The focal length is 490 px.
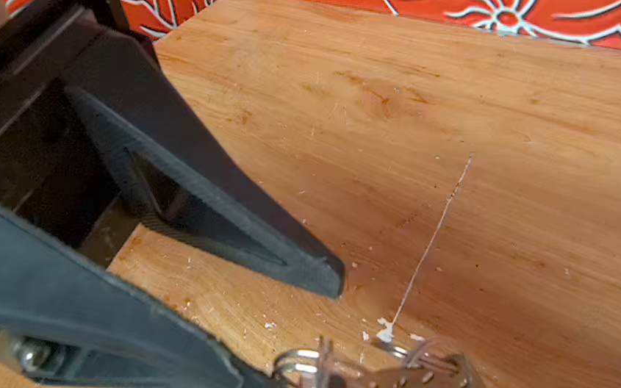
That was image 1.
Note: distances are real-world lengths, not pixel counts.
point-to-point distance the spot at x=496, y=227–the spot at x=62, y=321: 342 millimetres
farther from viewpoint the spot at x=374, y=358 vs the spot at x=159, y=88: the spot at x=374, y=358
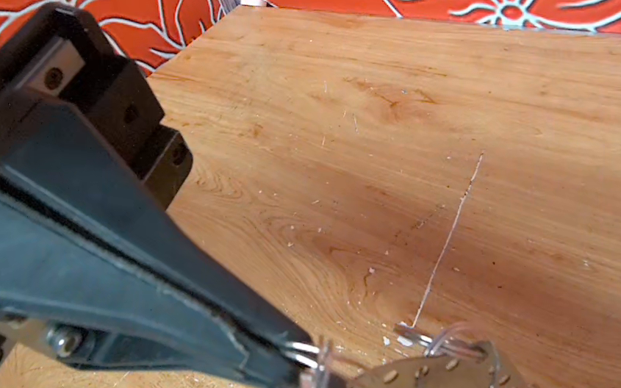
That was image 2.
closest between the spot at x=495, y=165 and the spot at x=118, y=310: the spot at x=118, y=310
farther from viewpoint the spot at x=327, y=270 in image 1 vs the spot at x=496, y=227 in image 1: the spot at x=496, y=227 in image 1
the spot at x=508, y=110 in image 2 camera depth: 463 millimetres
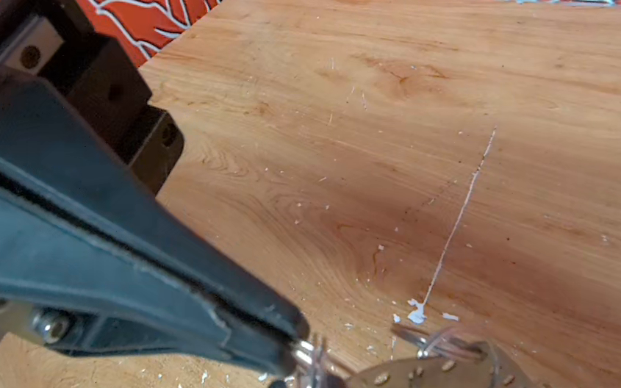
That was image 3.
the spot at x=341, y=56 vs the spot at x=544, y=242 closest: the spot at x=544, y=242
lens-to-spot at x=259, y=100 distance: 572 millimetres
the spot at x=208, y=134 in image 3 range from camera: 556 millimetres
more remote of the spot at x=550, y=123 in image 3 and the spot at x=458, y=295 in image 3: the spot at x=550, y=123 in image 3
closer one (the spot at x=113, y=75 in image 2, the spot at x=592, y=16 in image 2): the spot at x=113, y=75 in image 2
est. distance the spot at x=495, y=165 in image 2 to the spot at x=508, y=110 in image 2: 71 millimetres
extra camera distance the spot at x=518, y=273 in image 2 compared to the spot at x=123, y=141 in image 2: 191 millimetres
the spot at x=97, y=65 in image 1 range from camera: 121 millimetres
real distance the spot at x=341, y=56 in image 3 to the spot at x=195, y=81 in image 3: 206 millimetres
